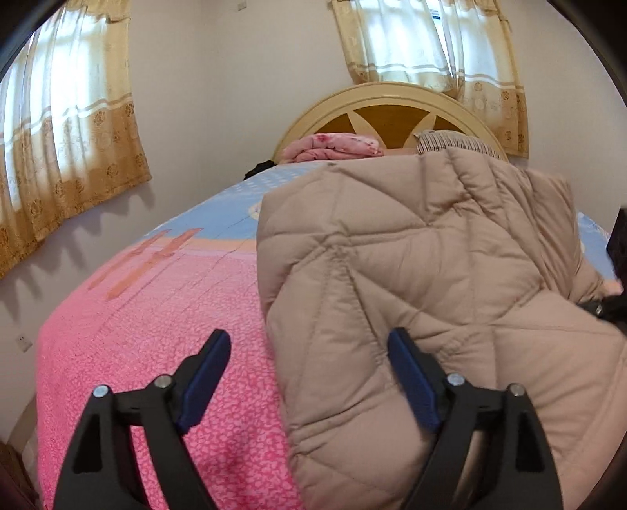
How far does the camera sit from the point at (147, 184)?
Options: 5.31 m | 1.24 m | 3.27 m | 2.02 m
1.24 m

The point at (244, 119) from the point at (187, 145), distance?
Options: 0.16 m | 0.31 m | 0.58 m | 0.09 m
0.58 m

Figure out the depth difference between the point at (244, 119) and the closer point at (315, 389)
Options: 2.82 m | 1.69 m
1.69 m

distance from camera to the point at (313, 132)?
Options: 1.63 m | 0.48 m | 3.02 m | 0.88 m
1.63 m

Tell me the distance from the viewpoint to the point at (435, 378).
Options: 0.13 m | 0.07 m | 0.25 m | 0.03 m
0.07 m

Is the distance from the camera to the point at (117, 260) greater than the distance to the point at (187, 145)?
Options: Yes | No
No

